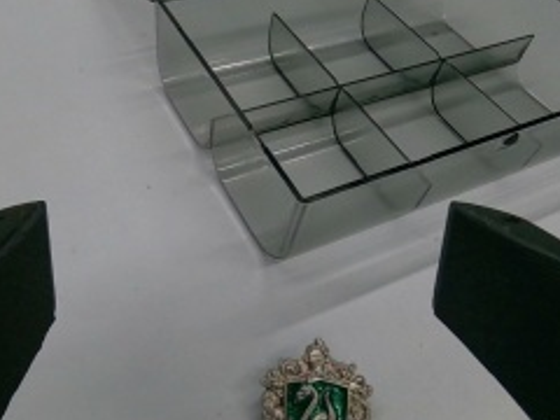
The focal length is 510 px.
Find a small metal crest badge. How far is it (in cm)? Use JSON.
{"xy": [316, 393], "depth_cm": 15.1}
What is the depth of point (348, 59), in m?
0.269
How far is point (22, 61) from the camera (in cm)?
25.2
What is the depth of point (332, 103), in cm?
22.2
